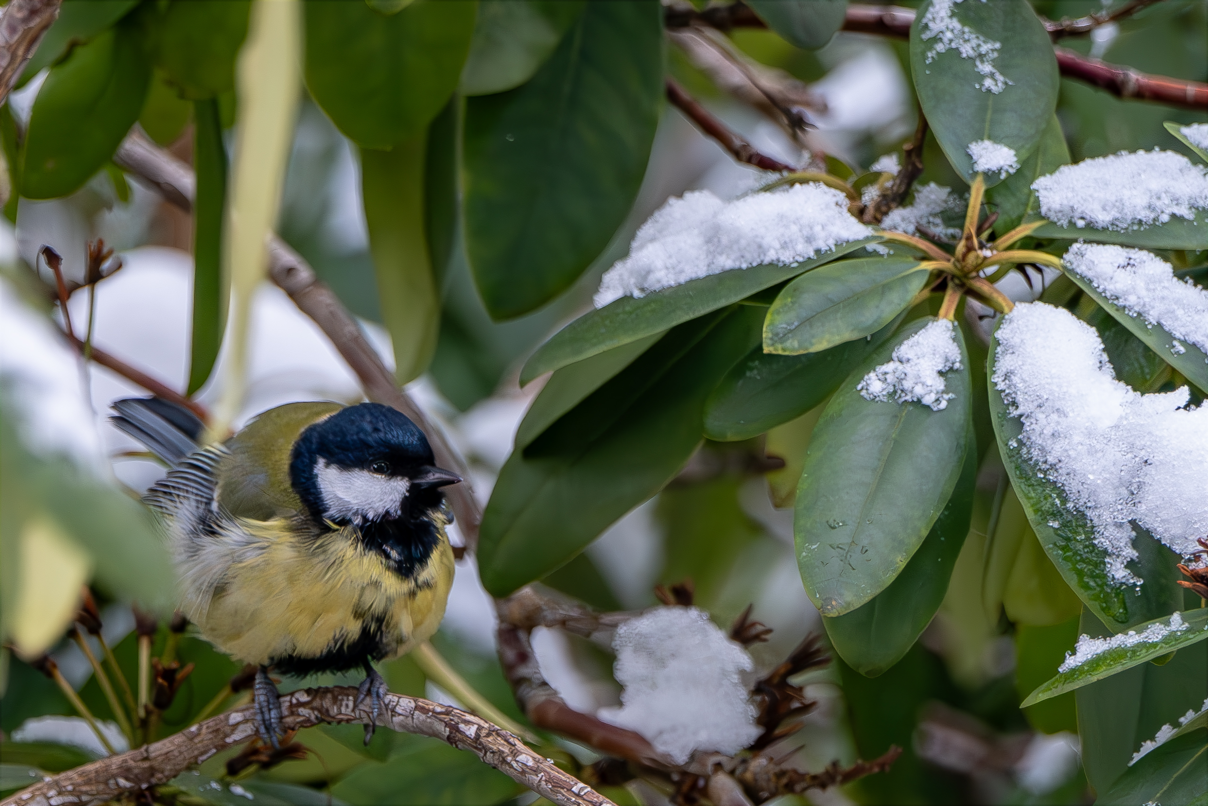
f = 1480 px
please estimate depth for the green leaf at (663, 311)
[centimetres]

35.5 cm

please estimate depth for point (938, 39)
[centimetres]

38.2 cm

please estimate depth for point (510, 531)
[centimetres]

40.4 cm

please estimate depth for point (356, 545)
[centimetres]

43.1 cm

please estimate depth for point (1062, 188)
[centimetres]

37.4 cm

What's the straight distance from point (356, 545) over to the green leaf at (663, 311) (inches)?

5.2 in

